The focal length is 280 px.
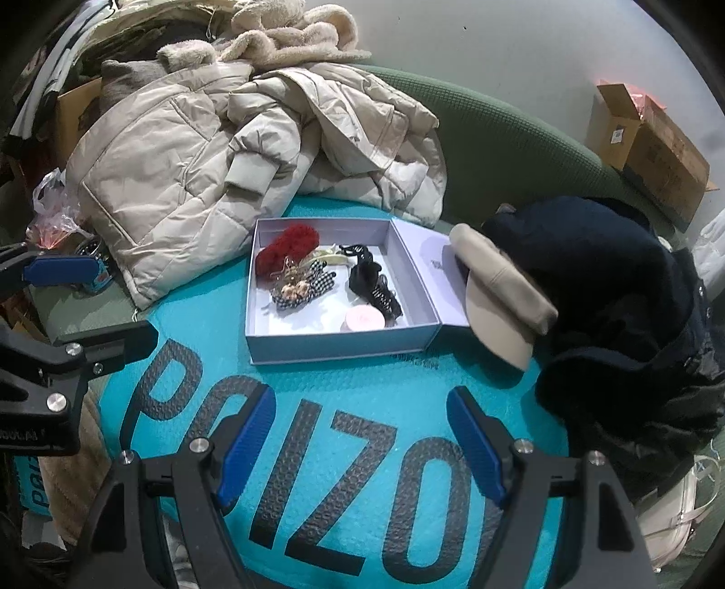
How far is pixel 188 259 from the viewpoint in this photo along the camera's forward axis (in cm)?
34.4

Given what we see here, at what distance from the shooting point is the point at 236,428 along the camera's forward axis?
0.261 feet

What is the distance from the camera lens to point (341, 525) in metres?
0.212

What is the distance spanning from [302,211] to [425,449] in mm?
435

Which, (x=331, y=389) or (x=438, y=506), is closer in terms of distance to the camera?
(x=438, y=506)

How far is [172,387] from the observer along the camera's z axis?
272 mm

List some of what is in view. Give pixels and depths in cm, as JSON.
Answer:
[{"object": "checked bow", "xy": [303, 283], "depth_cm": 35.5}, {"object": "pink round tin", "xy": [364, 319], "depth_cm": 35.7}, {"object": "beige cap", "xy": [498, 290], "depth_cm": 32.2}]

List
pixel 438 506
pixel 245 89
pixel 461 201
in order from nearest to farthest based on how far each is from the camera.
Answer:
pixel 438 506 → pixel 245 89 → pixel 461 201

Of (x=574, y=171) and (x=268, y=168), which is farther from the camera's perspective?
(x=574, y=171)

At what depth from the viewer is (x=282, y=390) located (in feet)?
0.989

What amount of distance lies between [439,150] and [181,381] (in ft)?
2.159

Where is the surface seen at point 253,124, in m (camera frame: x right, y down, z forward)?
(-0.172, -0.308, 0.353)

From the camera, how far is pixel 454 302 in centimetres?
36.3

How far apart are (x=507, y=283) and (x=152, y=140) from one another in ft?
1.910

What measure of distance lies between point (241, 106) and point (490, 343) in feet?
1.797

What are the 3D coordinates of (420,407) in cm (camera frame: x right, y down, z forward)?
(7.3, 11.2, 31.5)

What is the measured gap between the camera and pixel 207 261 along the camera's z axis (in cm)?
36.4

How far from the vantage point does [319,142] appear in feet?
1.432
